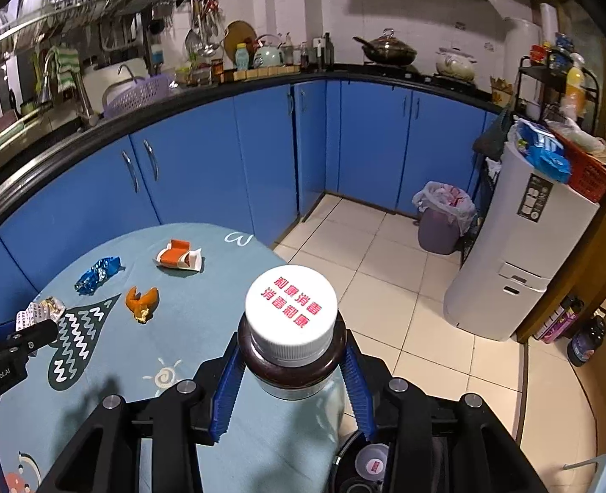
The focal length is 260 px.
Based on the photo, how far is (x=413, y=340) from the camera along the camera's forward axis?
0.87 meters

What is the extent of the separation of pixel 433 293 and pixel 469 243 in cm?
38.0

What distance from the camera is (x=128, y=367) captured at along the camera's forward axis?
0.703 feet

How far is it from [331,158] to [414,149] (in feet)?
1.62

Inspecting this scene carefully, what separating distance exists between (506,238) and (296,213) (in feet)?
3.34

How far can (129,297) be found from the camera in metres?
0.27

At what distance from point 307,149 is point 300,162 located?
9.2 centimetres

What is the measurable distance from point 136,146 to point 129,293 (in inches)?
15.84

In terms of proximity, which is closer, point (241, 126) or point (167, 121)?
point (167, 121)

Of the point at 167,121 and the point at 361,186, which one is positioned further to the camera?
the point at 361,186

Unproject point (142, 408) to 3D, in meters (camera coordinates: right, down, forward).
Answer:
(-0.051, 0.050, 0.059)

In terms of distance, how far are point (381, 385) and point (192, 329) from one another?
240 millimetres

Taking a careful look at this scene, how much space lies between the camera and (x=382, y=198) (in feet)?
4.84

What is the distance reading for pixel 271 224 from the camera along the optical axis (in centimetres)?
118.6

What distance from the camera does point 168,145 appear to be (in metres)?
0.57

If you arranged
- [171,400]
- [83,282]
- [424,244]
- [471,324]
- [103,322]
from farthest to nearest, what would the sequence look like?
[424,244]
[471,324]
[83,282]
[103,322]
[171,400]

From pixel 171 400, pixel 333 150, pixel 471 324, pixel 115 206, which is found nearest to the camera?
pixel 171 400

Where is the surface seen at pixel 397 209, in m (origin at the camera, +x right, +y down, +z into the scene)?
(0.561, -0.225, 1.464)

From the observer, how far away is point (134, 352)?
0.23 metres

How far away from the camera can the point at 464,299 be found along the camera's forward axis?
2.760 feet

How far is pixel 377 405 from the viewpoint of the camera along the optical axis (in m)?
0.06

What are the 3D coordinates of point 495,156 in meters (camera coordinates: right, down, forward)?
(0.842, -0.416, 0.860)

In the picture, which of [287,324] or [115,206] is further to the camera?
[115,206]
